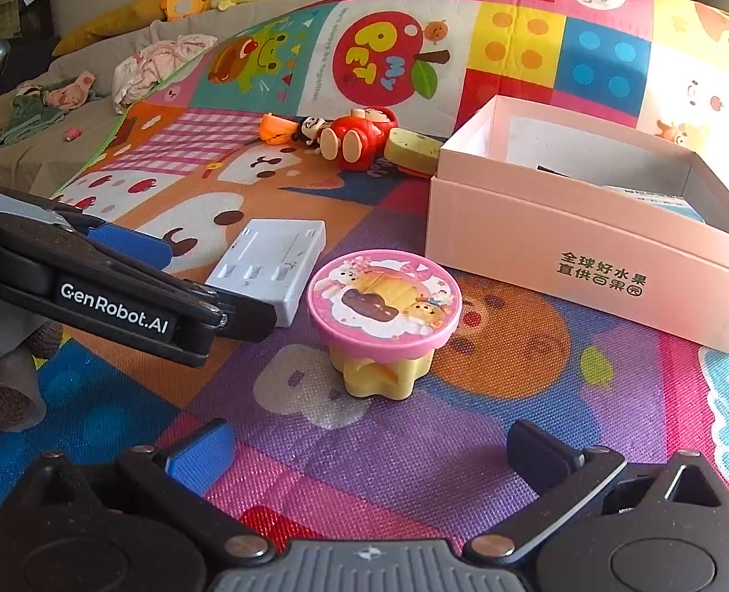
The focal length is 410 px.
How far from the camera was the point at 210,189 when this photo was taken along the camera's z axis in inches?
13.21

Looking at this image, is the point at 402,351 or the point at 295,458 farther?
the point at 295,458

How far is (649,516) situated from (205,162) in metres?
0.438

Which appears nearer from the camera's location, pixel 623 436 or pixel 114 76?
pixel 623 436

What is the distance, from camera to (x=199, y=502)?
6.5 cm

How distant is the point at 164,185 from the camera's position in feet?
1.158

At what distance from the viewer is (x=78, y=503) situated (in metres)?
0.056

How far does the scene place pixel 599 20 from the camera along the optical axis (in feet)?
1.097

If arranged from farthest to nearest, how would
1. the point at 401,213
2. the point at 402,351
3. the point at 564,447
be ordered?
the point at 401,213 > the point at 402,351 > the point at 564,447

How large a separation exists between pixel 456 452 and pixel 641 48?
459 mm

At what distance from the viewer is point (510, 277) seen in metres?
0.219

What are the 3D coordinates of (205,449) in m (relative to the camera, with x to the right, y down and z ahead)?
(-0.045, 0.042, 0.106)

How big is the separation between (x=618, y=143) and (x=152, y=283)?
36.7cm

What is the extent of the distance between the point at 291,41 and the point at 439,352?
1.639 feet

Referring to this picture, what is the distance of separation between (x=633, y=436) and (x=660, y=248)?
0.301 feet

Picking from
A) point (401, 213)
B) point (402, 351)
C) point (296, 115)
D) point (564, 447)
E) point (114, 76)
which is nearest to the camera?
point (564, 447)

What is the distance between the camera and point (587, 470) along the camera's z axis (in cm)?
7.5

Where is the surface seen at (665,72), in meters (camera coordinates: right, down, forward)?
(0.321, -0.249, 0.314)

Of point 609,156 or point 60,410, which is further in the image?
point 609,156

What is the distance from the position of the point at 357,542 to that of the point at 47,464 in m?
0.070

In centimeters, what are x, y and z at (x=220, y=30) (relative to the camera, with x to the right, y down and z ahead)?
(-47.0, -88.1, 111.5)

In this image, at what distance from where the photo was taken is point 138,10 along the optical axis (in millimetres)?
1180

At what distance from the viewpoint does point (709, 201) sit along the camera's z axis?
232 mm
